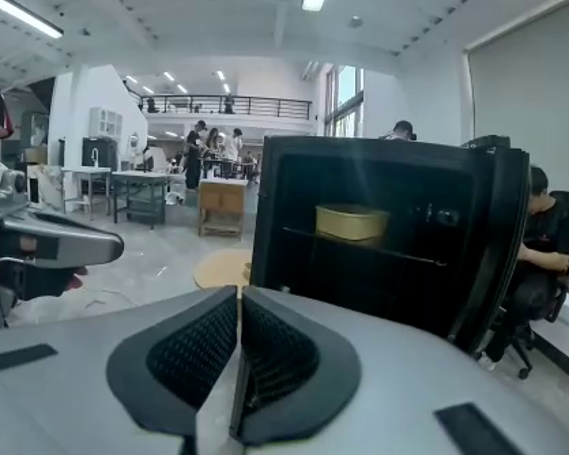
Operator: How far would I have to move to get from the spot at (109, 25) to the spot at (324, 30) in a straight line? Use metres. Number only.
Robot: 2.949
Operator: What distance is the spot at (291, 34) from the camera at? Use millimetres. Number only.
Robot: 2124
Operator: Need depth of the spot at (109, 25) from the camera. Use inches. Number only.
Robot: 49.4
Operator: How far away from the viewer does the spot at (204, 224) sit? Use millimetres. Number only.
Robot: 2721
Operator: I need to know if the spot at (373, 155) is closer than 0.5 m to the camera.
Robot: Yep.
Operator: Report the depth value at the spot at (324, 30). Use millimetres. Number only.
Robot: 1997
